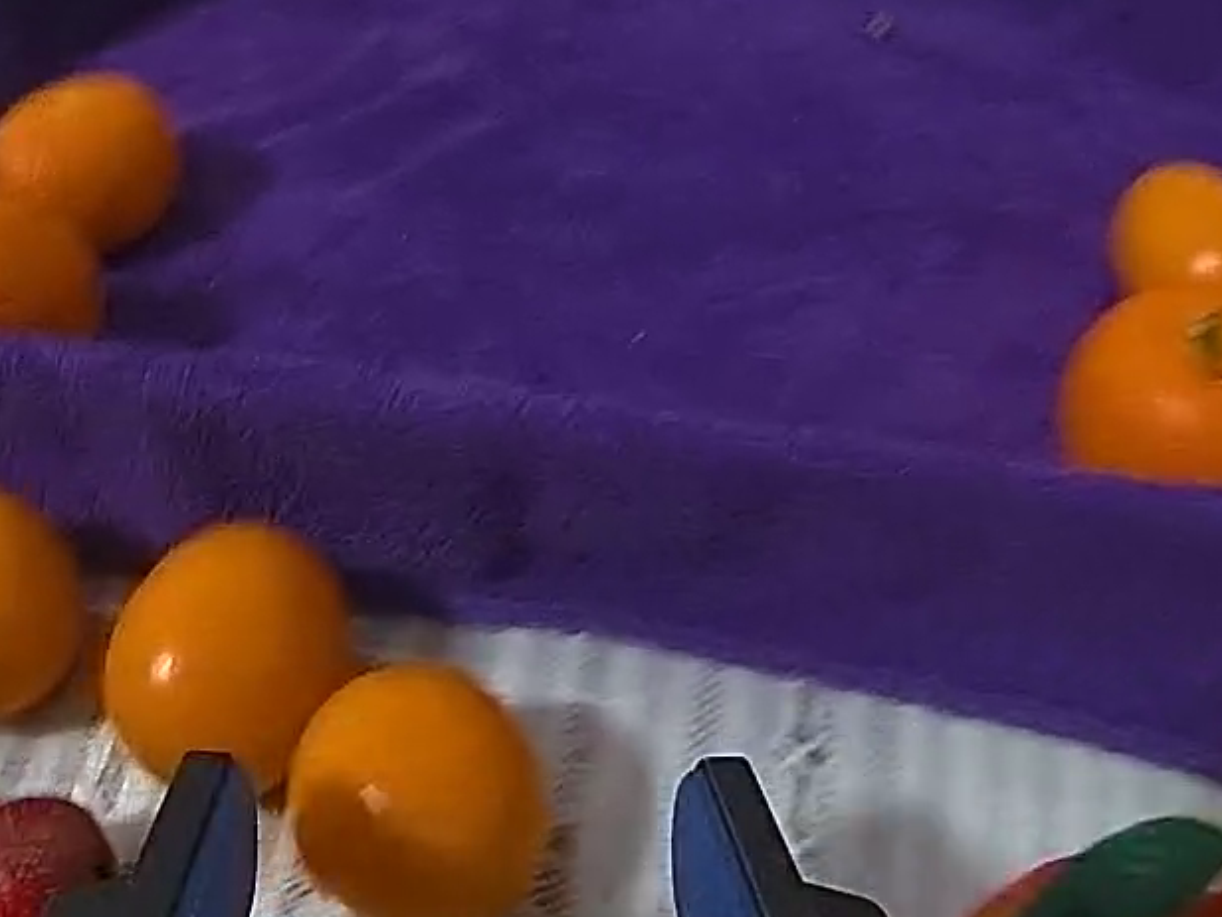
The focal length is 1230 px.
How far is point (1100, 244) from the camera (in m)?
0.207
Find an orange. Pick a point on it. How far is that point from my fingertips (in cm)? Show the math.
Where the fingertips would meet: pixel (470, 815), depth ≈ 12.9 cm
Orange: pixel (418, 787), depth ≈ 13.0 cm
Forward = object depth − fingertip depth = 13.0 − 12.9 = 0.1 cm
Right of the fingertips ≈ -0.6 cm
Down from the fingertips ≈ -0.3 cm
Straight-line distance = √(forward² + right² + down²) = √(0.1² + (-0.6)² + (-0.3)²) = 0.7 cm
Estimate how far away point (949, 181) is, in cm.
22.4
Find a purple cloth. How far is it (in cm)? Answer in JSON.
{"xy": [628, 250], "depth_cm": 21.9}
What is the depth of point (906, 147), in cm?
23.3
